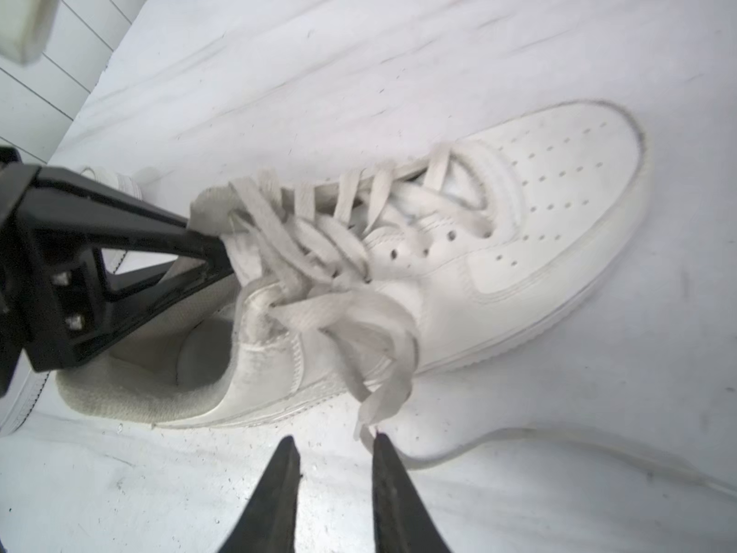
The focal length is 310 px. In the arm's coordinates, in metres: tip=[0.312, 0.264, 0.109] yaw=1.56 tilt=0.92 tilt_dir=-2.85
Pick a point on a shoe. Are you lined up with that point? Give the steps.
Shoe: pixel (500, 225)
Where the gripper would land, going straight down: (395, 435)
Gap right in the picture ≈ 0.064 m
Gap up in the picture ≈ 0.081 m
Picture right, in the arm's axes = (cos(yaw), sin(yaw)) = (cos(1.56), sin(1.56)) = (0.011, 1.000)
Picture up, in the arm's axes = (-sin(yaw), cos(yaw)) = (-1.000, 0.011)
Move = gap right × picture right + gap up × picture up = 0.064 × (0.011, 1.000) + 0.081 × (-1.000, 0.011) = (-0.080, 0.065) m
Target = tip + move = (0.312, 0.264) + (-0.080, 0.065) = (0.232, 0.329) m
Length of the move = √((-0.080)² + 0.065²) = 0.103 m
Lined up (within 0.02 m)? 0.103 ≥ 0.02, so no
